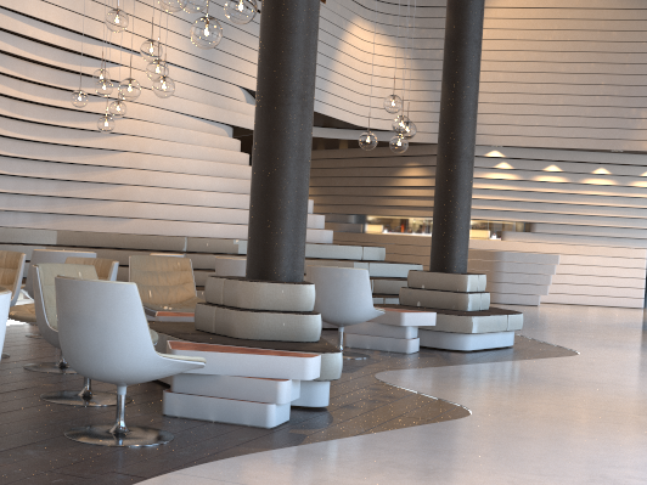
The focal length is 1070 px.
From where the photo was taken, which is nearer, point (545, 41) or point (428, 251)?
point (545, 41)

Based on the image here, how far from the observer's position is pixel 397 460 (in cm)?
497

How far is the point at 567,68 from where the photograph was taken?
1851 cm

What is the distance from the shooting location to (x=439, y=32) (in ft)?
61.7

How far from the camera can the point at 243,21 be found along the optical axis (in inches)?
214

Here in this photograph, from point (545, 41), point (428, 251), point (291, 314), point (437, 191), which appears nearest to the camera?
point (291, 314)

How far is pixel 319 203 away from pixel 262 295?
50.6 feet

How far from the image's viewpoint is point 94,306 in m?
4.77

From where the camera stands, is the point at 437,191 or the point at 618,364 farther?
the point at 437,191

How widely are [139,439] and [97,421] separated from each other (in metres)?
0.55

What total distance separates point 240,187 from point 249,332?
6.32 m

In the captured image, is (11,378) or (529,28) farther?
(529,28)

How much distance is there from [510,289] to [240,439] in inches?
548

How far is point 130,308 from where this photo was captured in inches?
188

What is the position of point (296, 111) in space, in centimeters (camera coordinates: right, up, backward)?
(-17, 82, -673)

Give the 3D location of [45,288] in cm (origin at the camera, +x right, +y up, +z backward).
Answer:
(-160, -27, -608)

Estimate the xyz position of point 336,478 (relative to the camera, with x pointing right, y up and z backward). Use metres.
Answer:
(0.05, -0.99, -4.50)

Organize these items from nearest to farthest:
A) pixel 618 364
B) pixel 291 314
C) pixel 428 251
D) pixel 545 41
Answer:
pixel 291 314, pixel 618 364, pixel 545 41, pixel 428 251

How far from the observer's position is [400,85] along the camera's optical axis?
18.8 meters

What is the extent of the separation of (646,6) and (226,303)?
45.0 ft

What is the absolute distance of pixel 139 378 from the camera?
16.1ft

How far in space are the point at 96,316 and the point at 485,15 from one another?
591 inches

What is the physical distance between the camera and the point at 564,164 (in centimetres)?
1922
